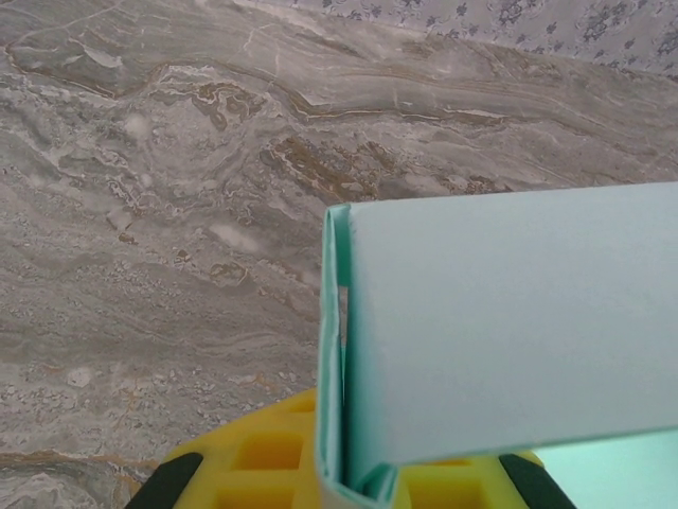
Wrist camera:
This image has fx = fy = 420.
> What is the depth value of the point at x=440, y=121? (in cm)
37.3 cm.
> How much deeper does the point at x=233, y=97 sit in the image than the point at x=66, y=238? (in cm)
8.2 cm.
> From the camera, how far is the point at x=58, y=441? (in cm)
19.9 cm.
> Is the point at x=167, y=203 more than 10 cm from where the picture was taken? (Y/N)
Y.
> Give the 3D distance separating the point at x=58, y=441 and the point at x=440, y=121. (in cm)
35.4 cm.
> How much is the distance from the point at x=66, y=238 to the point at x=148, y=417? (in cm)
11.7 cm.
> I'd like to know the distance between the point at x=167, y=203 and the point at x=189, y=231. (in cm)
2.6 cm.
